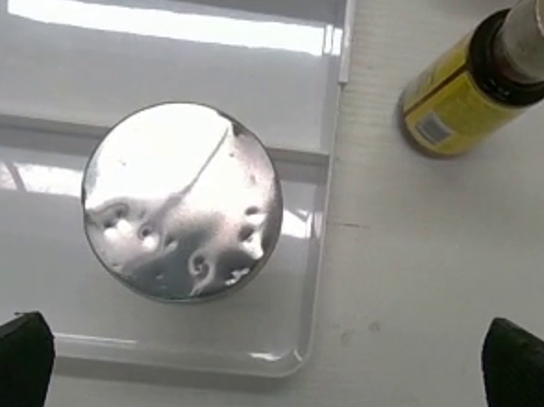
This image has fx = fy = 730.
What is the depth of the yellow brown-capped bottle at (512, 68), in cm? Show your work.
Actual span ≈ 3.5 cm
Edges: (479, 27), (540, 101)
Apparent span = √((540 - 479)² + (101 - 27)²) = 96 px
Depth = focal length × actual span / apparent span = 730 × 3.5 / 96 = 26.6 cm
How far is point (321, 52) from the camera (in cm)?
36.0
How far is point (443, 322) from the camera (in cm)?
36.8
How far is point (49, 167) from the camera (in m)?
0.35
